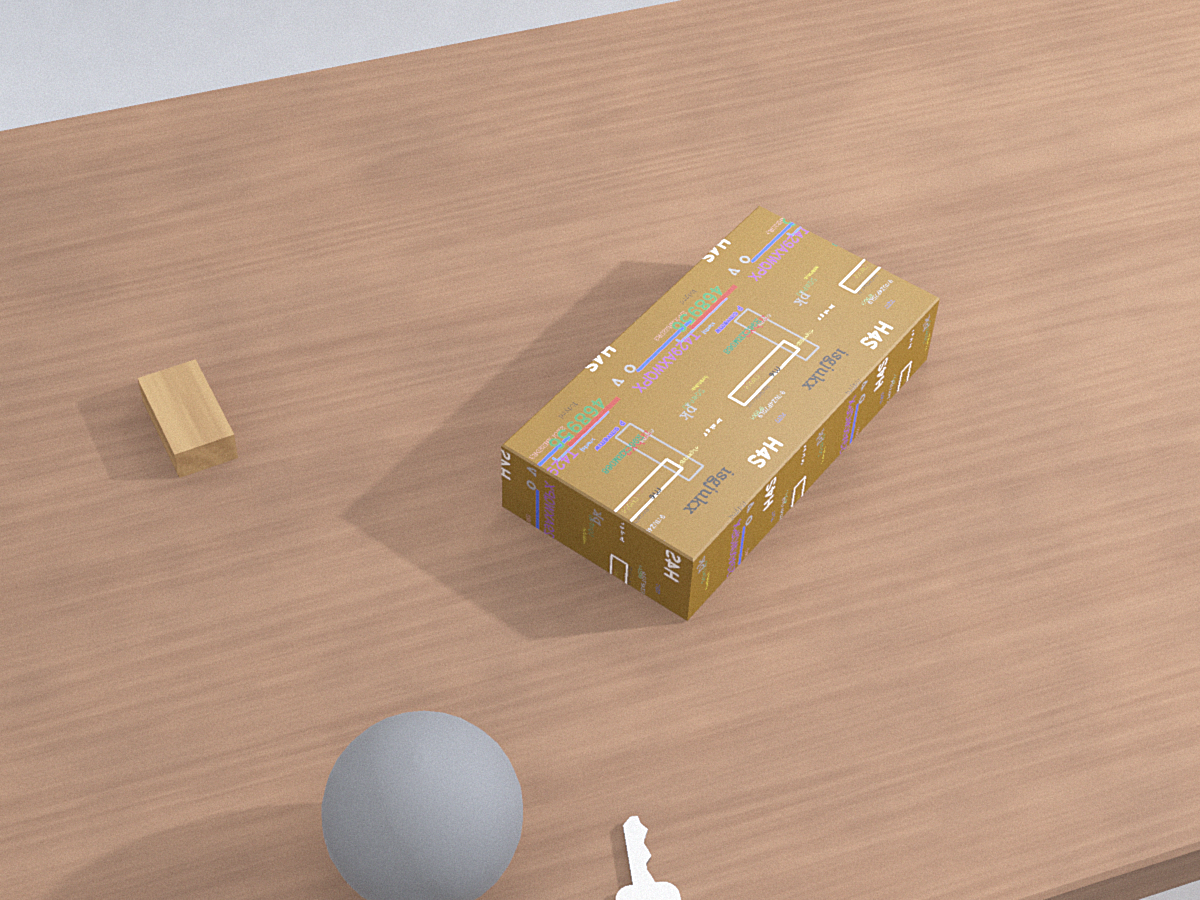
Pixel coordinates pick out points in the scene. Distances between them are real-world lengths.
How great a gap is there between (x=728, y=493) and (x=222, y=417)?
0.21m

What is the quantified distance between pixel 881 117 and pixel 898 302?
0.17 m

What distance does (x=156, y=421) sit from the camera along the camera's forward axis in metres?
0.80

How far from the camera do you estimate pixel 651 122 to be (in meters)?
0.95

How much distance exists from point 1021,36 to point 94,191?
0.46 metres

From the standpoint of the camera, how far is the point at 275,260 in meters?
0.88

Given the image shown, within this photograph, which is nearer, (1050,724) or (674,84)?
(1050,724)

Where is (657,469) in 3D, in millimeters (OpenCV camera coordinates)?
(22, 7, 757)

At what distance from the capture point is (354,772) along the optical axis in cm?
64.1

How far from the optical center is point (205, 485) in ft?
2.61

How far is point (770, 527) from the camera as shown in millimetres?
785

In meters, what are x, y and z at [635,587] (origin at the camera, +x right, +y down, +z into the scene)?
(0.014, 0.053, 0.765)

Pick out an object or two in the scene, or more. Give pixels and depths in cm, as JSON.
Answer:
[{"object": "box", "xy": [717, 409], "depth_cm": 77.8}]

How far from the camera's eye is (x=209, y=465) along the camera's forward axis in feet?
2.63

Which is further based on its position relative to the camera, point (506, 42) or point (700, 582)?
point (506, 42)

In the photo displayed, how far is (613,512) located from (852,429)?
0.12 meters

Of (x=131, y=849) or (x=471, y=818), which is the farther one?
(x=131, y=849)

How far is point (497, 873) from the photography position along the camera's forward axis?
2.131ft
